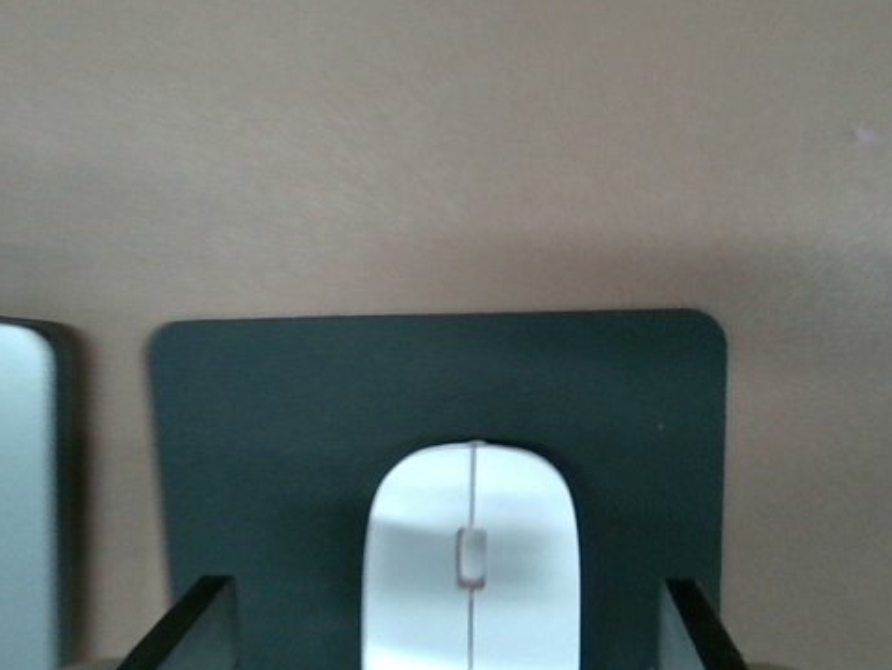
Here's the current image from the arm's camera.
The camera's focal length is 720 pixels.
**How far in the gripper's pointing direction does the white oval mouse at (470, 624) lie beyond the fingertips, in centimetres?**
2.3 cm

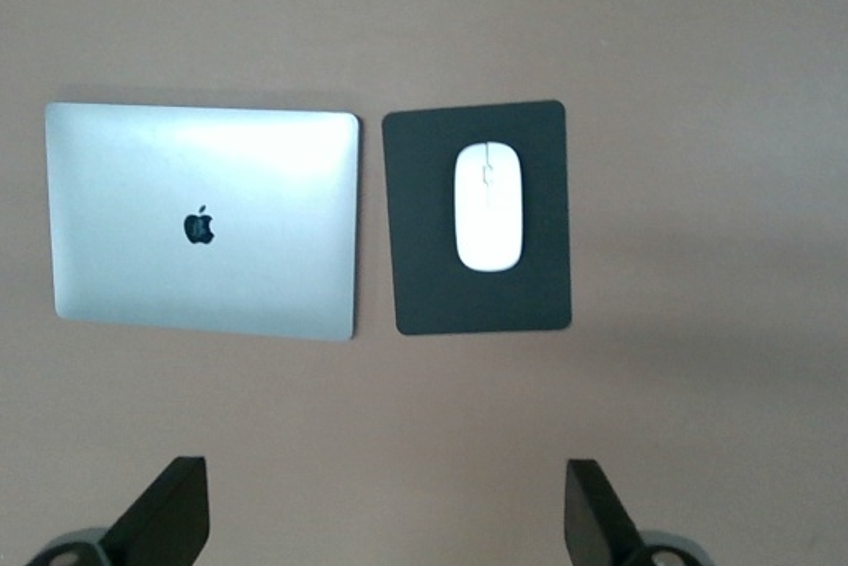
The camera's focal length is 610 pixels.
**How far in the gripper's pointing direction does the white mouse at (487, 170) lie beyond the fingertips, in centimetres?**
37.6 cm

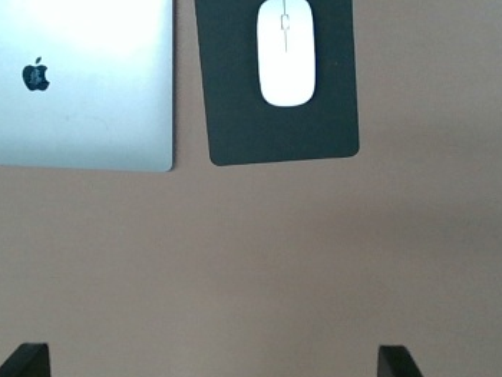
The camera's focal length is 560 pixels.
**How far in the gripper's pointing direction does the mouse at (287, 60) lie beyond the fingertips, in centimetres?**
42.0 cm

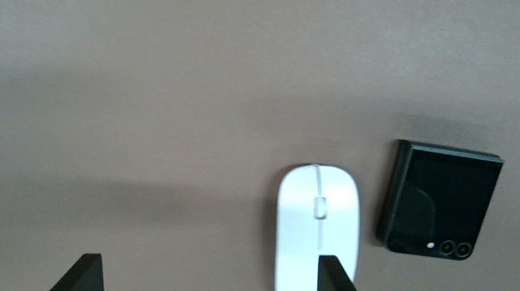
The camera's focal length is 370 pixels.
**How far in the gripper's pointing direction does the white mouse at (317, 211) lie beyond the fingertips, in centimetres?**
8.1 cm

